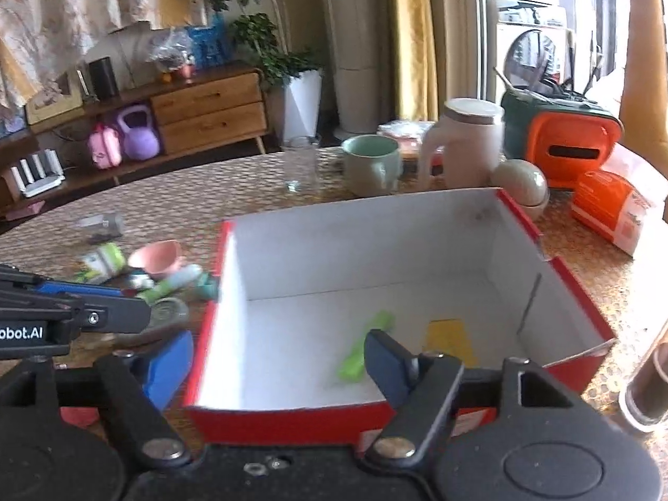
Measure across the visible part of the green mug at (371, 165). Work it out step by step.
Actual size ≈ 8.3 cm
Endpoints: (344, 168), (402, 163)
Size in the image = √((402 - 344)² + (168 - 163)²) = 58 px
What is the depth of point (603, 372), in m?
0.259
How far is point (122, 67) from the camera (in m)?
1.763
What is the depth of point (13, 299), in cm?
10.0
